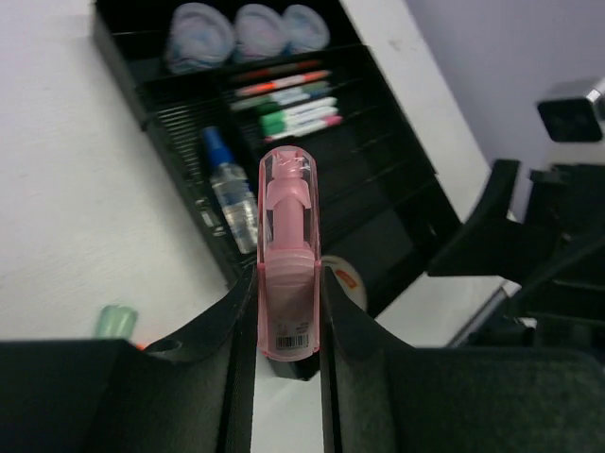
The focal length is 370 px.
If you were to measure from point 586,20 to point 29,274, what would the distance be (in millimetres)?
777

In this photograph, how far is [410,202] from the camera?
0.52 m

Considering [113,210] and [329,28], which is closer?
[113,210]

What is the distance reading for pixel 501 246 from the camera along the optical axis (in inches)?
11.91

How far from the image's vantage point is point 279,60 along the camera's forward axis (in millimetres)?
421

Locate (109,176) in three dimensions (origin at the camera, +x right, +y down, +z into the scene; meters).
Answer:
(-0.179, -0.048, 0.328)

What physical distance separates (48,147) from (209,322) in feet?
1.01

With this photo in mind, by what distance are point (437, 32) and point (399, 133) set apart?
339 millimetres

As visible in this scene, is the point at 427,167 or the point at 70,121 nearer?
the point at 70,121

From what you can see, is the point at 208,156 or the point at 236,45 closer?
the point at 208,156

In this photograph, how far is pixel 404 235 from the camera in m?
0.50

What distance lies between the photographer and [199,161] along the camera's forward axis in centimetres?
37.2

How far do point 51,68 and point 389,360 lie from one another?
1.341 ft

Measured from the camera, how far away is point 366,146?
0.51 metres

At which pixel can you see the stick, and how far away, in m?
[285,256], 0.136 m

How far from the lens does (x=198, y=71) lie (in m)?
0.35

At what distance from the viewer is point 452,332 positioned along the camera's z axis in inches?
20.18

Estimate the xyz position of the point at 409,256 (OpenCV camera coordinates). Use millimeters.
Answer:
(138, 37, 501)
